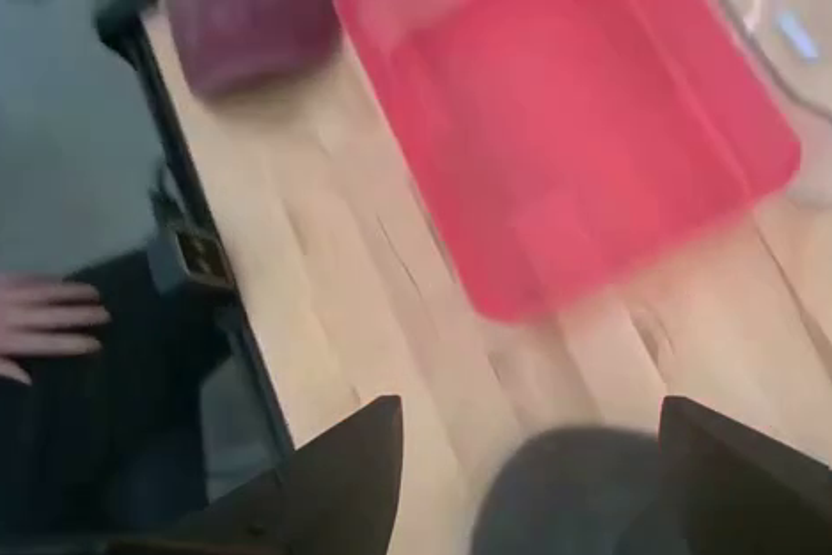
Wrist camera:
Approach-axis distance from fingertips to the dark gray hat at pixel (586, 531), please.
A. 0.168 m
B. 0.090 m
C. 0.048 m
A
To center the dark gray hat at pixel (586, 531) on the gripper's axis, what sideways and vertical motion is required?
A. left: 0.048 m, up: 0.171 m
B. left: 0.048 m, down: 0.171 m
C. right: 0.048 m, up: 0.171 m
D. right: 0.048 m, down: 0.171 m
D
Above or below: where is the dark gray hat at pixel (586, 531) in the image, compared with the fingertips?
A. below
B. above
A
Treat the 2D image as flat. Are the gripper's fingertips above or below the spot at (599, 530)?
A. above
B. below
A
